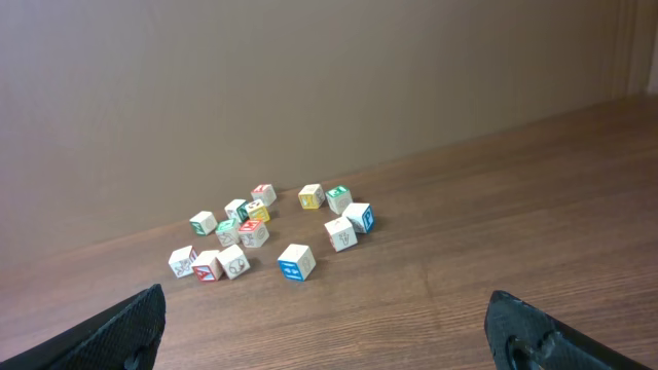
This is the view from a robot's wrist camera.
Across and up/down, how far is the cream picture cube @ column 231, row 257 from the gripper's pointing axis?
12.5 cm left, then 19.8 cm down
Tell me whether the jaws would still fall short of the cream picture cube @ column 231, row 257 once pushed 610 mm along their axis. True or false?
false
